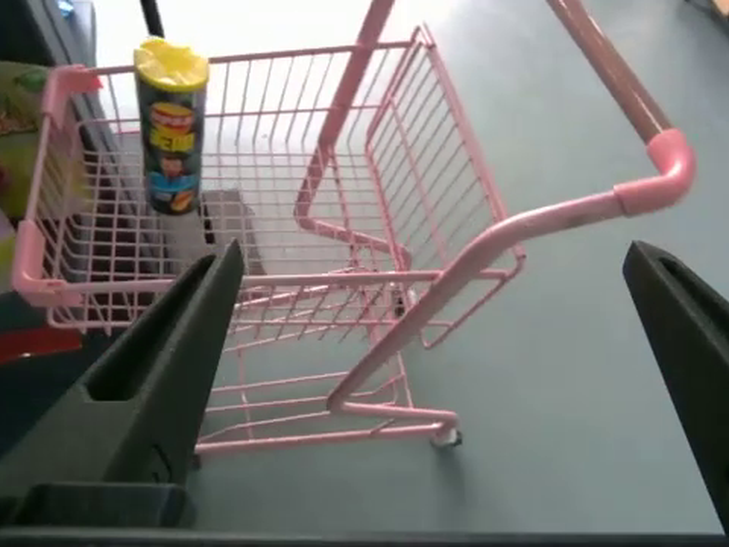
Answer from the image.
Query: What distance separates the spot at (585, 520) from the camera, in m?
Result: 1.112
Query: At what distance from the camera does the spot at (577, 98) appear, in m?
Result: 2.039
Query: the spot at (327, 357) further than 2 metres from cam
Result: No.
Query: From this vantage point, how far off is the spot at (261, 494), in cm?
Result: 105.4
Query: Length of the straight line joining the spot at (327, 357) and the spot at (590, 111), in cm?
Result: 155.6
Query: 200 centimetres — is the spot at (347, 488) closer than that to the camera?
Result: Yes.
